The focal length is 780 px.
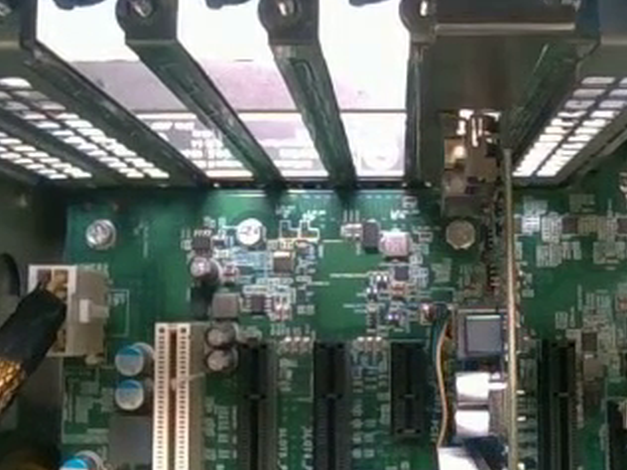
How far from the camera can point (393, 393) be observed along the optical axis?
0.695 feet

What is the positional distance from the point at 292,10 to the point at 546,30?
36 millimetres

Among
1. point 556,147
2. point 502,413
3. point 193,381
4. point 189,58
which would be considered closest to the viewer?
point 189,58

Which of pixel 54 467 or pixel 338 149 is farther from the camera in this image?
pixel 54 467

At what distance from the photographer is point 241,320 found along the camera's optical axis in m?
0.221

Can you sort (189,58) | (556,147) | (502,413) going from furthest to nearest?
(556,147), (502,413), (189,58)

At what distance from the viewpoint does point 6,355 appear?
16.1cm

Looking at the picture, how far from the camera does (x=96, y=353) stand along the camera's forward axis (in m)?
0.222

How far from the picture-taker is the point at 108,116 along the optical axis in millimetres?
158

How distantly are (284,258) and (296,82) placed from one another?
97 millimetres

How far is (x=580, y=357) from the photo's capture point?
0.209 m

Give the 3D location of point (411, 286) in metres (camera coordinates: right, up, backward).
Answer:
(0.028, -0.015, -0.217)

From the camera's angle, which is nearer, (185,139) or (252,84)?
(252,84)

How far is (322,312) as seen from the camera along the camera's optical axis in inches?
8.63

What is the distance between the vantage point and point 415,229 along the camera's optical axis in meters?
0.220

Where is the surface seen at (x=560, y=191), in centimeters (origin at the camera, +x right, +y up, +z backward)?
(7.0, 1.2, -21.6)

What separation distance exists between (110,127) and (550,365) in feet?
0.419

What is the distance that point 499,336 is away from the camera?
14.9cm

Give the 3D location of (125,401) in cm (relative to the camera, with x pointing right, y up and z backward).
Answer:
(-5.0, -4.5, -21.6)

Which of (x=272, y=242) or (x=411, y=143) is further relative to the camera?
(x=272, y=242)

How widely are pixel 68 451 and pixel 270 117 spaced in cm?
11.6

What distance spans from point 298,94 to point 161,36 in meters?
0.029

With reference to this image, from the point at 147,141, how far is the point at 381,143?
0.052m
